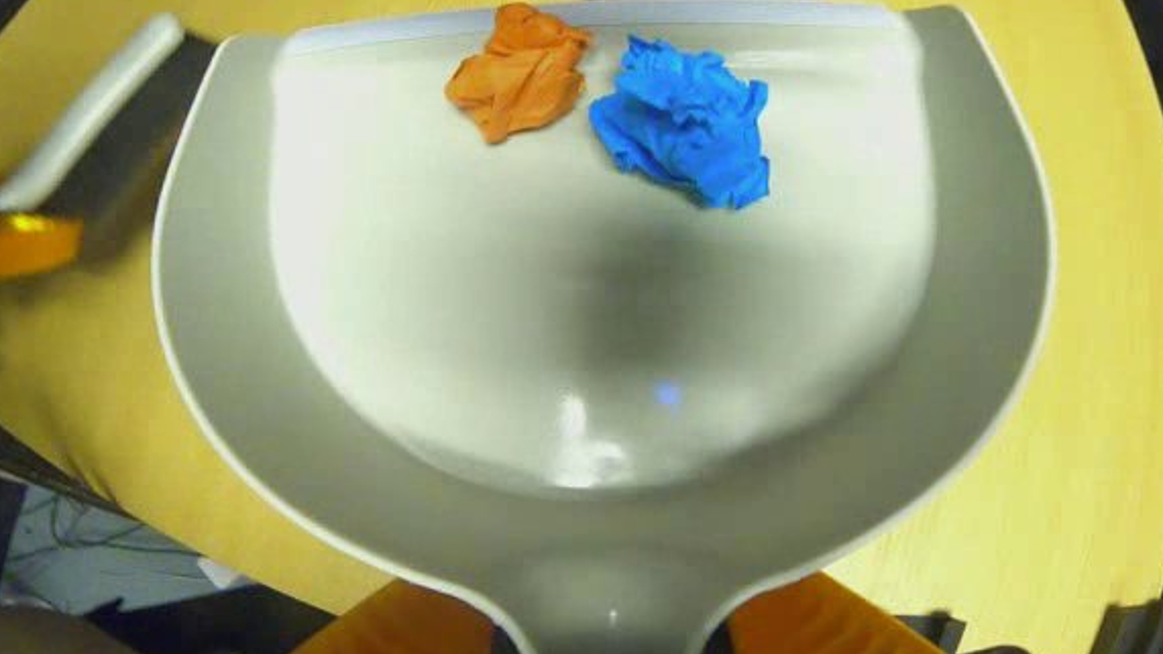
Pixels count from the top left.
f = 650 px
Prompt: How much jaw opening does the blue scrap seen at (x=673, y=125) require? A rough figure will do.
Response: Roughly 4cm

Prompt: Tell me the distance from the camera to the blue scrap seen at (x=673, y=125). A rough figure will do.
Response: Roughly 16cm

Prompt: what depth is the orange scrap seen at (x=518, y=84) at
A rough figure will do.
Response: Roughly 17cm

